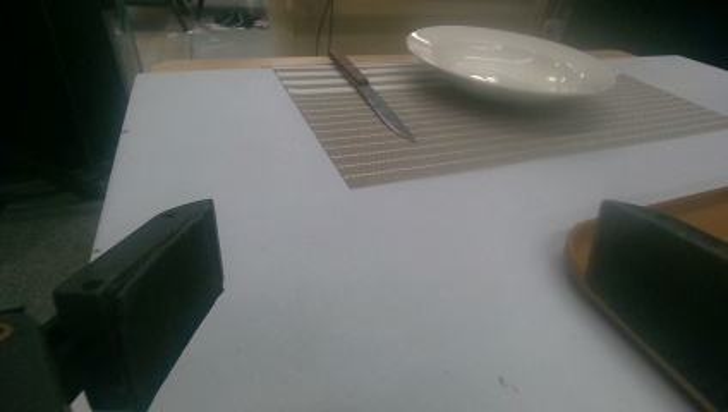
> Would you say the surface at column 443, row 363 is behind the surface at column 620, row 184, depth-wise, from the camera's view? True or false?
False
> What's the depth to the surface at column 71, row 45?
Roughly 106.2cm
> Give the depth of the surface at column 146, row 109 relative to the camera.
Roughly 29.9cm
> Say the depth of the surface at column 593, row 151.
Roughly 31.2cm
